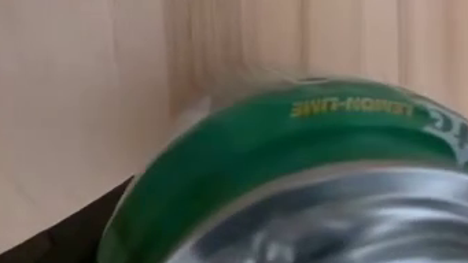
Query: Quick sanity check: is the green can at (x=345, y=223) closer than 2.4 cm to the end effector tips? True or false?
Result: False.
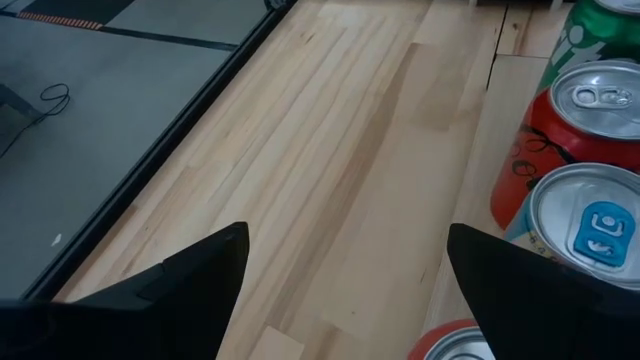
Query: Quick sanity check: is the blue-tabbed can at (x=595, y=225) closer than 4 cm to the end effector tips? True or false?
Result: False.
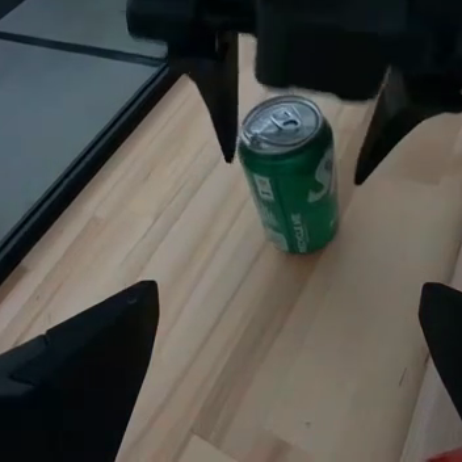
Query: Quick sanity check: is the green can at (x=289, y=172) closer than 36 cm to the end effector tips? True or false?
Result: True.
